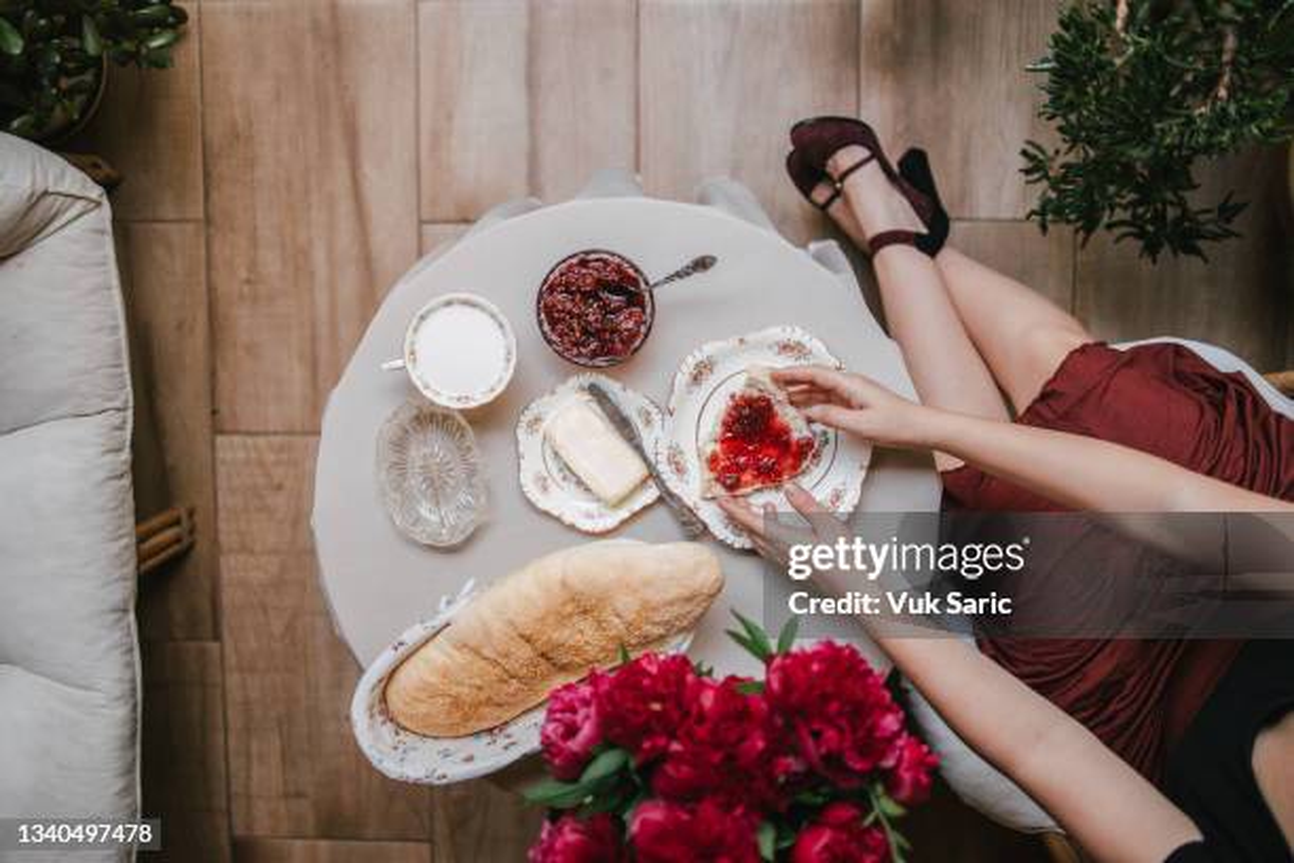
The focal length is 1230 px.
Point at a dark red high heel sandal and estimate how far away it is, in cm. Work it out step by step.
Location: (863, 136)
Endpoints: (800, 121), (939, 246)
Apparent span = √((939 - 800)² + (246 - 121)²) = 187 px
True span ≈ 22.3 cm
Depth = focal length · true span / apparent span = 1230 · 22.3 / 187 = 146.7 cm
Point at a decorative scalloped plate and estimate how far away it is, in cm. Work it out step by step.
Location: (440, 751)
Endpoints: (352, 726), (690, 641)
Apparent span = √((690 - 352)² + (726 - 641)²) = 349 px
True span ≈ 31.0 cm
Depth = focal length · true span / apparent span = 1230 · 31.0 / 349 = 109.3 cm
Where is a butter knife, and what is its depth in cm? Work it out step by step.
Location: (648, 460)
Endpoints: (593, 383), (698, 536)
Apparent span = √((698 - 593)² + (536 - 383)²) = 186 px
True span ≈ 17.9 cm
Depth = focal length · true span / apparent span = 1230 · 17.9 / 186 = 118.4 cm
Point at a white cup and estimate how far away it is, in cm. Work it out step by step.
Location: (457, 352)
Endpoints: (383, 364), (514, 345)
Apparent span = √((514 - 383)² + (364 - 345)²) = 132 px
True span ≈ 12.5 cm
Depth = focal length · true span / apparent span = 1230 · 12.5 / 132 = 116.5 cm
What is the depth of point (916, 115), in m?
1.593
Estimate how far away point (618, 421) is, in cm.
119.0
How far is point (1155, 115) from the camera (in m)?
1.228
